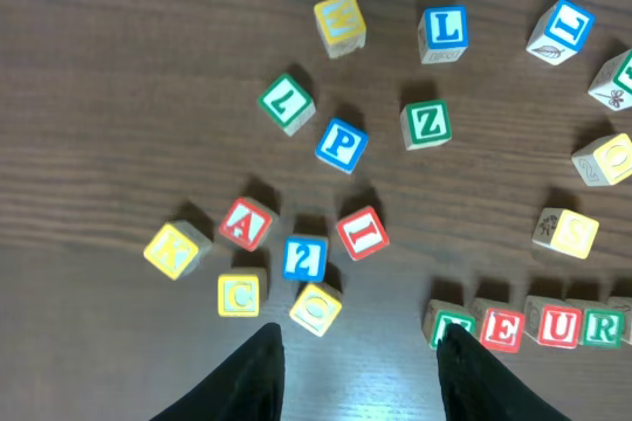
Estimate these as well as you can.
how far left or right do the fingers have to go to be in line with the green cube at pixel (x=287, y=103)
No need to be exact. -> Left by 5cm.
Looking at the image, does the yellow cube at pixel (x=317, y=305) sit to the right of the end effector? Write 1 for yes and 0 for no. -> 0
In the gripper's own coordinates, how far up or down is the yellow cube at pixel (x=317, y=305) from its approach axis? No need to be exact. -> Down by 11cm.
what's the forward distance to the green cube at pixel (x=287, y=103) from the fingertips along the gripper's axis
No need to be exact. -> 21cm.
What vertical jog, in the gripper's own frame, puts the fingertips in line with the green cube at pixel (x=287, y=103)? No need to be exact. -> Up by 2cm.
